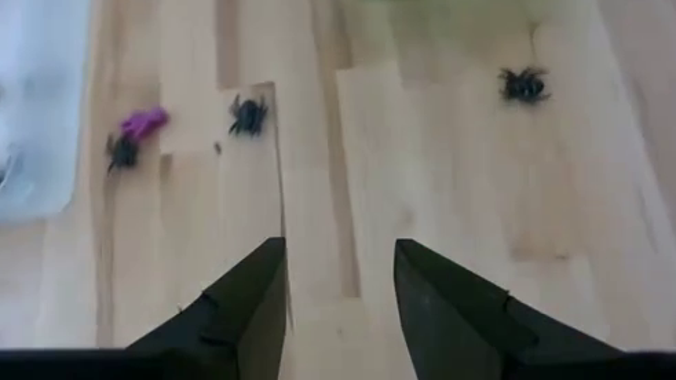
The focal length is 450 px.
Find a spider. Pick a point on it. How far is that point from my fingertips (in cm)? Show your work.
Where the fingertips would meet: at (342, 258), depth: about 11.0 cm
Spider: at (525, 86), depth: about 28.2 cm
Ahead = object depth - fingertip depth = 28.2 - 11.0 = 17.2 cm
Right of the fingertips: about 13.2 cm
Down from the fingertips: about -7.9 cm
Total distance = sqrt(ahead^2 + right^2 + down^2) = sqrt(17.2^2 + 13.2^2 + (-7.9)^2) = 23.1 cm
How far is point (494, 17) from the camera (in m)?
0.302
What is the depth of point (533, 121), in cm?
27.7
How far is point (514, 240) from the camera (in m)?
0.259
